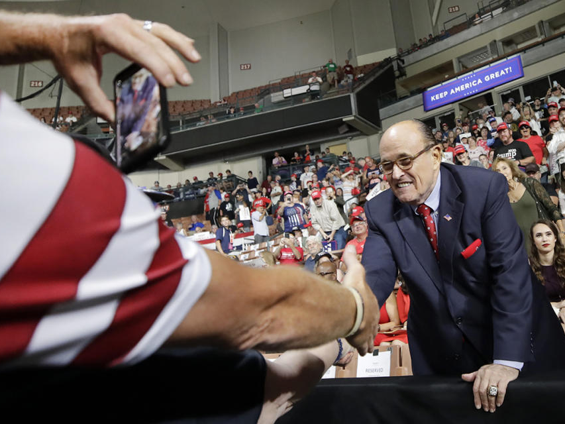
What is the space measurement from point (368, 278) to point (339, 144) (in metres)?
17.8

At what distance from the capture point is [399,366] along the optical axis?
281 cm

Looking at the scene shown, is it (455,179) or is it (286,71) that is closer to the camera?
(455,179)

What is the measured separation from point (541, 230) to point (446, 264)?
271 cm

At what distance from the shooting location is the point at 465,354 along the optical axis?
1927mm

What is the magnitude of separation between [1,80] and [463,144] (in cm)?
2085

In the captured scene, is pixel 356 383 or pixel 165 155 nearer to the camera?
pixel 356 383

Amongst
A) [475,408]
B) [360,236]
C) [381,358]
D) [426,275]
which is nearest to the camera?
[475,408]

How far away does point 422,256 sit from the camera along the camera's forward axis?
1.97 meters

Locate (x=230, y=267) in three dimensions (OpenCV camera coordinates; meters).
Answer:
(-0.08, 0.08, 0.61)

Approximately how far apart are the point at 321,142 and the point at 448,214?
17634mm

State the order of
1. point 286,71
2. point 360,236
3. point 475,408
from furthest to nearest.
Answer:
point 286,71
point 360,236
point 475,408

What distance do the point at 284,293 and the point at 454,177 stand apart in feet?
5.40

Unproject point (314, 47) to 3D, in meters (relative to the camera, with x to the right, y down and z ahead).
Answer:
(1.70, -8.62, 22.23)

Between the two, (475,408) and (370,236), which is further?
(370,236)

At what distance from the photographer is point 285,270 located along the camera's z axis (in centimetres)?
70

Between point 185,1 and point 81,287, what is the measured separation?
23905mm

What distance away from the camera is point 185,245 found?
59 centimetres

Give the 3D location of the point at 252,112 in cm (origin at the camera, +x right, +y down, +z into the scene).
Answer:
(-136, -442, 1897)

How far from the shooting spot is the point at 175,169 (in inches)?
831

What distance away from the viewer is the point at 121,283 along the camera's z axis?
49 cm

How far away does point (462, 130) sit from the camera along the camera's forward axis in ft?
34.9

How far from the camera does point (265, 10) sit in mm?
22214
